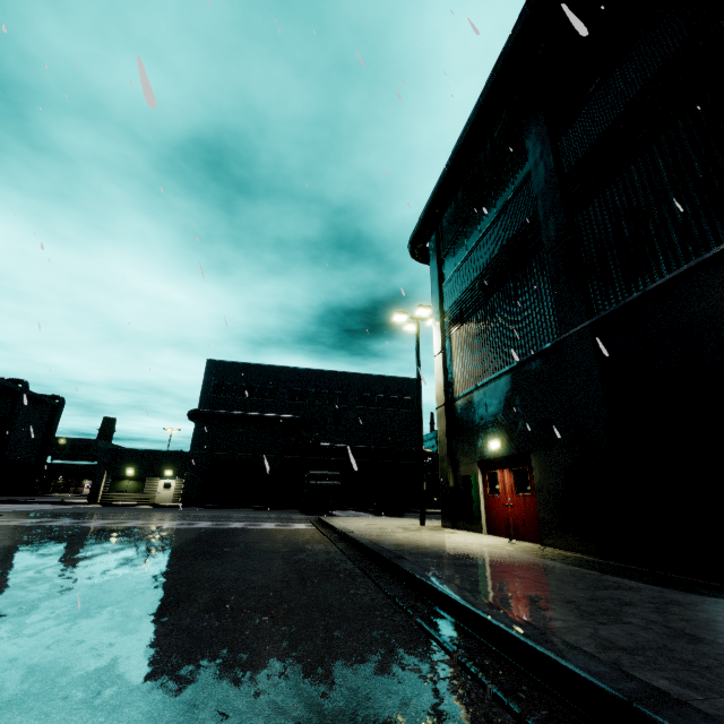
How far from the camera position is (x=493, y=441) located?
11.7 meters

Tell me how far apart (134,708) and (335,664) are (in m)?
1.45

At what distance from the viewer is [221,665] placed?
2.92 meters

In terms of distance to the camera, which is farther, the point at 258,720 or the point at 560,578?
the point at 560,578

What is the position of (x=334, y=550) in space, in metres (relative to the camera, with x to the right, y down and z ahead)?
(-0.72, 4.91, 9.43)

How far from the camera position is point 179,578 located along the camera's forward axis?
5.84 metres

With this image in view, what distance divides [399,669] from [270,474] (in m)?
36.9

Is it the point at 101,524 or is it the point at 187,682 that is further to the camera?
the point at 101,524

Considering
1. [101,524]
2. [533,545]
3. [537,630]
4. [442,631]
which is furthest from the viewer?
[101,524]

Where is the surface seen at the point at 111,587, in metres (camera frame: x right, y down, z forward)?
(-3.58, 3.22, 5.17)

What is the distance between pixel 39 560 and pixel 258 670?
22.7 feet

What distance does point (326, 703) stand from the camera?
8.00 feet

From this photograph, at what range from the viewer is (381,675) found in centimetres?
283

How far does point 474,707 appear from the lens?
8.00 ft

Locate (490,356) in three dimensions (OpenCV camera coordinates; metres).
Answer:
(4.51, -0.18, 12.72)

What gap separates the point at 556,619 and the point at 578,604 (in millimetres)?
781

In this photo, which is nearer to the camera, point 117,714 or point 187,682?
point 117,714

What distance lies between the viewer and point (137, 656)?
304cm

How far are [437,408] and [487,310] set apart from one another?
515 cm

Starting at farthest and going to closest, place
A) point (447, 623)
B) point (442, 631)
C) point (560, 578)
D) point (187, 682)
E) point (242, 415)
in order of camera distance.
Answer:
point (242, 415)
point (560, 578)
point (447, 623)
point (442, 631)
point (187, 682)

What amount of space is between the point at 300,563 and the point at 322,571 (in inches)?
36.6

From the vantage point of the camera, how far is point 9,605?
4.25 meters

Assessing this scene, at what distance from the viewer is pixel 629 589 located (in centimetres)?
475
